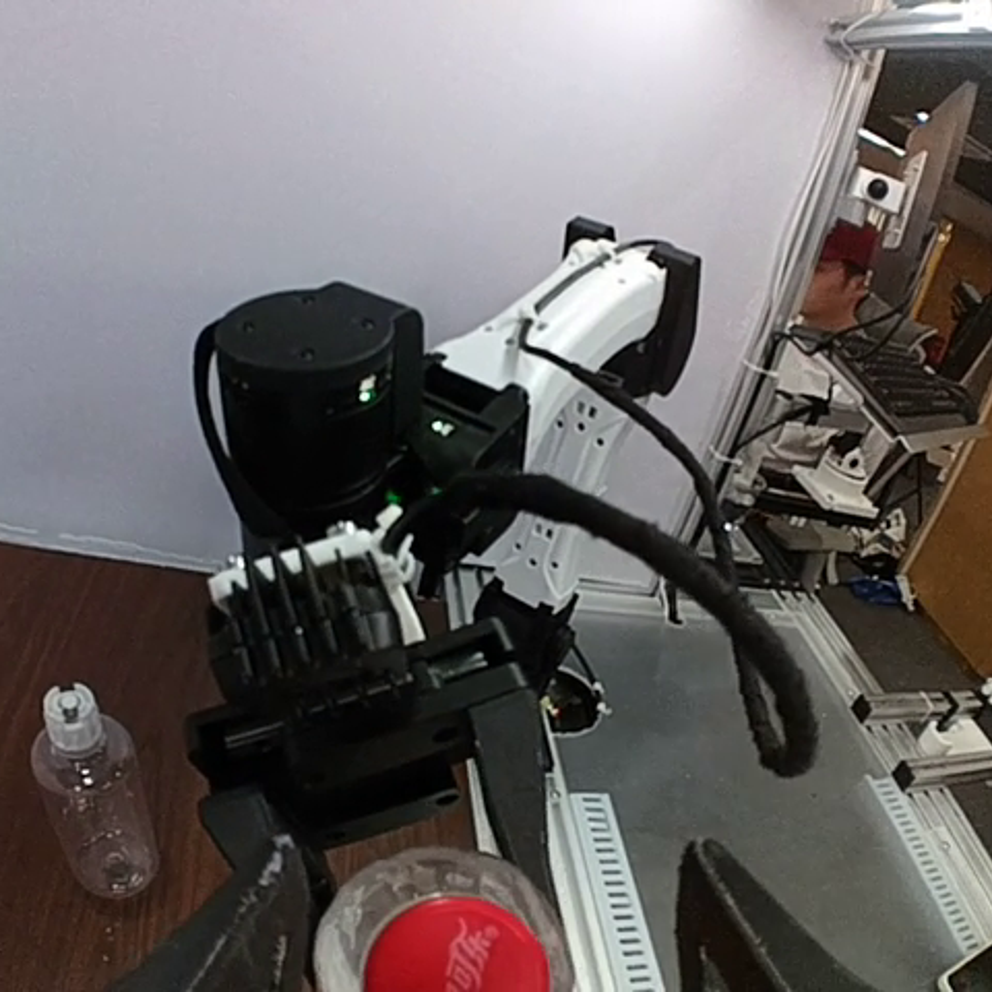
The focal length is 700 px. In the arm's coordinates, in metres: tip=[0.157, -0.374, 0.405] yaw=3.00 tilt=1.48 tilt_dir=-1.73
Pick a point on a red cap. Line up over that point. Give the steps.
Red cap: pixel (451, 945)
Where the gripper would land: (484, 898)
Offset right in the picture ≈ -0.005 m
Offset up in the picture ≈ -0.009 m
Picture right, in the arm's axes = (cos(yaw), sin(yaw)) = (cos(3.00), sin(3.00)) = (-0.990, 0.141)
Picture up, in the arm's axes = (-sin(yaw), cos(yaw)) = (-0.141, -0.990)
Move = offset right × picture right + offset up × picture up = -0.005 × (-0.990, 0.141) + (-0.009) × (-0.141, -0.990) = (0.006, 0.008) m
Goal = tip + move = (0.157, -0.374) + (0.006, 0.008) = (0.163, -0.366) m
Length of the move = √(0.006² + 0.008²) = 0.010 m
Already lined up (within 0.02 m)? 0.010 < 0.02, so yes
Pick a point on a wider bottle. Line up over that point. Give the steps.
Wider bottle: pixel (83, 755)
Where the gripper would land: (484, 898)
Offset right in the picture ≈ -0.191 m
Offset up in the picture ≈ 0.170 m
Picture right, in the arm's axes = (cos(yaw), sin(yaw)) = (cos(3.00), sin(3.00)) = (-0.990, 0.141)
Picture up, in the arm's axes = (-sin(yaw), cos(yaw)) = (-0.141, -0.990)
Move = offset right × picture right + offset up × picture up = -0.191 × (-0.990, 0.141) + 0.170 × (-0.141, -0.990) = (0.165, -0.195) m
Goal = tip + move = (0.157, -0.374) + (0.165, -0.195) = (0.322, -0.569) m
Length of the move = √(0.165² + (-0.195)²) = 0.255 m
Already lined up (within 0.02 m)? 0.255 ≥ 0.02, so no
